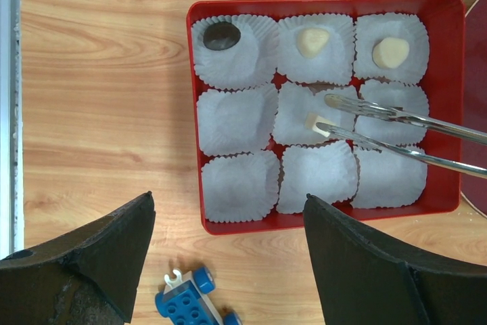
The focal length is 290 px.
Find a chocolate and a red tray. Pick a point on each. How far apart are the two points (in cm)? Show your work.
Chocolate: pixel (222, 34), depth ≈ 28.0 cm
Red tray: pixel (446, 18), depth ≈ 27.5 cm
Offset in the image plane ≈ 21.3 cm
Depth offset = 28.0 - 27.5 = 0.5 cm
Total distance = √(offset in the image plane² + depth offset²) = √(21.3² + 0.5²) = 21.3 cm
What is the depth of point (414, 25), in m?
0.300
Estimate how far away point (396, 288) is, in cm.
6.7
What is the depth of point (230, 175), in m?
0.296
